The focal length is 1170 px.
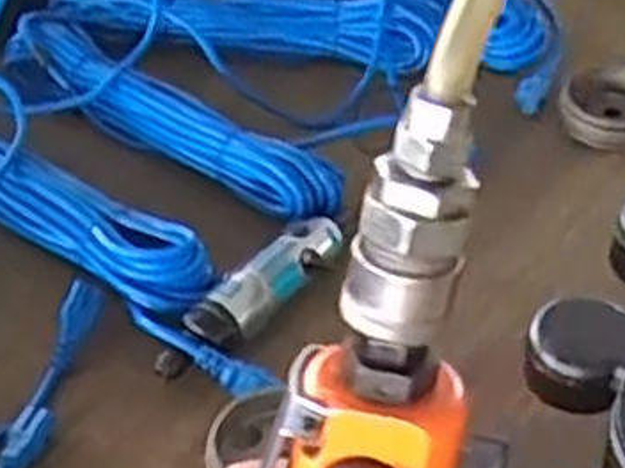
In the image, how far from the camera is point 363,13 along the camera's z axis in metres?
1.105

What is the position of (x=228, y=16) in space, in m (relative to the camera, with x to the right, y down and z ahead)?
(-0.077, -0.198, 1.091)

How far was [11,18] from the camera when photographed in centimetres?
108.9

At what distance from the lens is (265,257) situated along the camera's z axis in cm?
84.2

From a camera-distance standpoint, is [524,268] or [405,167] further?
[524,268]

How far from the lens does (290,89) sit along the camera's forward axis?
109.7 centimetres

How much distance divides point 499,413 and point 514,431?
0.016 m

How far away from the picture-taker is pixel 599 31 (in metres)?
1.089

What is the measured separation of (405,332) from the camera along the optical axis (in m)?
0.233

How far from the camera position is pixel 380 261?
23.0 cm

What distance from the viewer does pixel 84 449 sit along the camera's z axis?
2.454 feet

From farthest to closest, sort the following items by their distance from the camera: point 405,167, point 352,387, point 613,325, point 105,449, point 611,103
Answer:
point 611,103 → point 105,449 → point 613,325 → point 352,387 → point 405,167

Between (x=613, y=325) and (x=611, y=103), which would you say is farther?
(x=611, y=103)

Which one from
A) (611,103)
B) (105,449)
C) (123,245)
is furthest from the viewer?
(611,103)

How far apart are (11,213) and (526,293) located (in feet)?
1.290

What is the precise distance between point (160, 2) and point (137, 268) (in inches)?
12.46

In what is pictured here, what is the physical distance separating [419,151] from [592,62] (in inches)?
34.79

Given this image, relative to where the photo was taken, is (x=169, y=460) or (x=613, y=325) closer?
(x=613, y=325)

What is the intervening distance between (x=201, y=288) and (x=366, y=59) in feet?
1.150

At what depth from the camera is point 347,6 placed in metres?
1.116

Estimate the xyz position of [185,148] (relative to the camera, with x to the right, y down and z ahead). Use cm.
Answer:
(-10.2, -6.9, 95.2)

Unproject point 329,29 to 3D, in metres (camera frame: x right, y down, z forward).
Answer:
(0.016, -0.188, 1.100)

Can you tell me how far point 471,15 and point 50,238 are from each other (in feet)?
2.284
